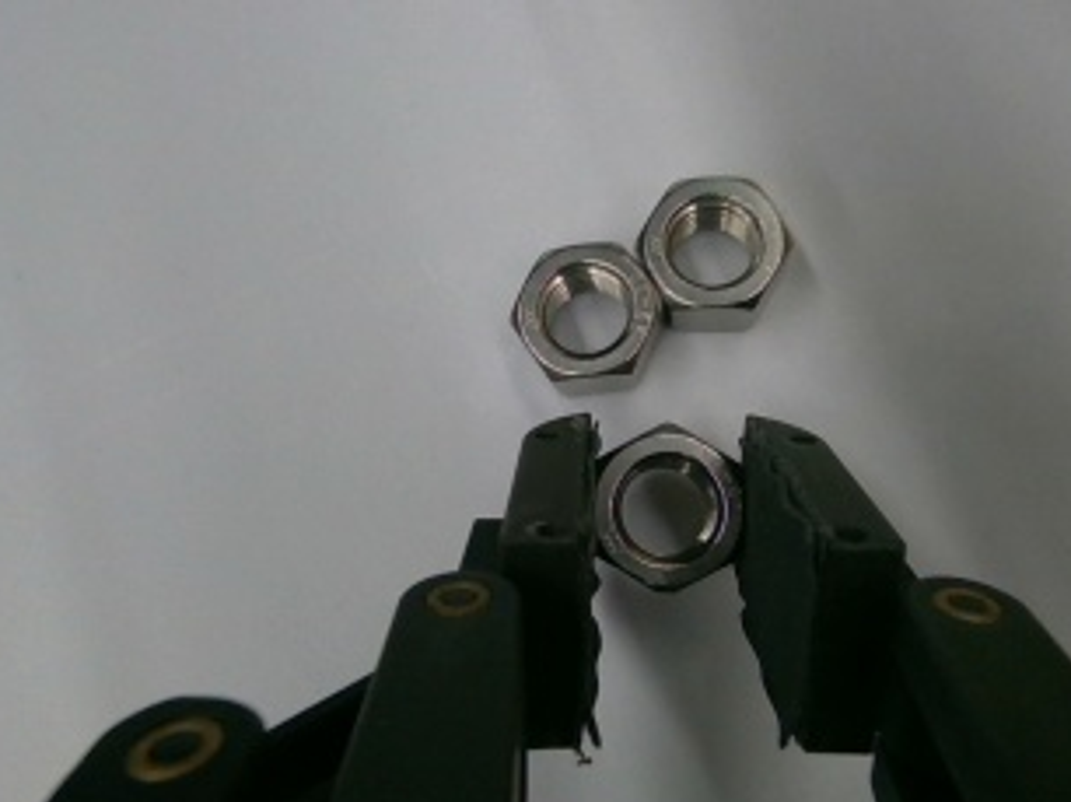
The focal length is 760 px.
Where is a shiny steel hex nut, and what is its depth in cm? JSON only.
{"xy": [582, 271], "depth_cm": 12.1}
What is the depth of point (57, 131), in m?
0.144
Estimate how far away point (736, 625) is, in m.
0.115
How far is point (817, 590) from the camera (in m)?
0.068
